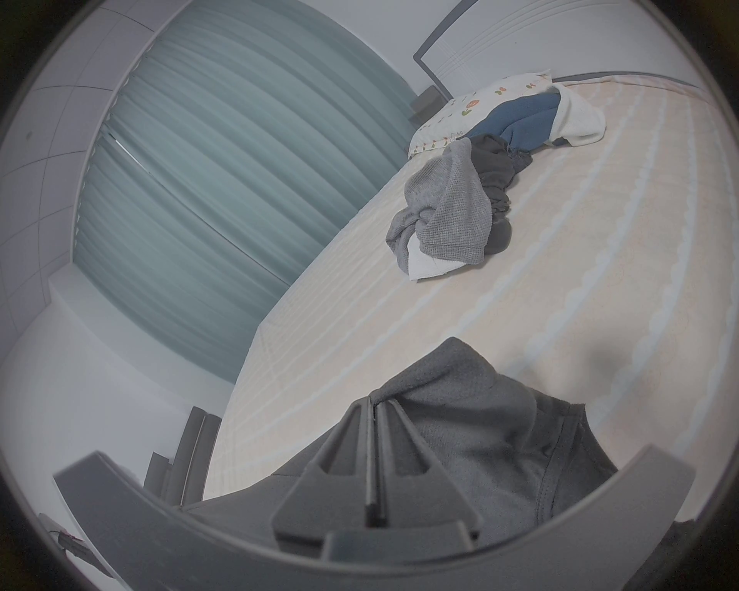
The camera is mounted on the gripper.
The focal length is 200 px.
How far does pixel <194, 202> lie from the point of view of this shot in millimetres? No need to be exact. It's about 1119 mm away.
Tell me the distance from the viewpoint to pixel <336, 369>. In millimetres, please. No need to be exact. The depth is 338 mm.
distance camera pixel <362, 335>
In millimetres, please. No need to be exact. Close to 342 mm.
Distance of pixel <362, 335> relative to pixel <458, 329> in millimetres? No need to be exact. Approximately 173 mm.
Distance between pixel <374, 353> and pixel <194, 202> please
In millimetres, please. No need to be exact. They're about 1760 mm apart.
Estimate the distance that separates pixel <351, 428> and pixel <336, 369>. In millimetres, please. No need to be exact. Approximately 287 mm.
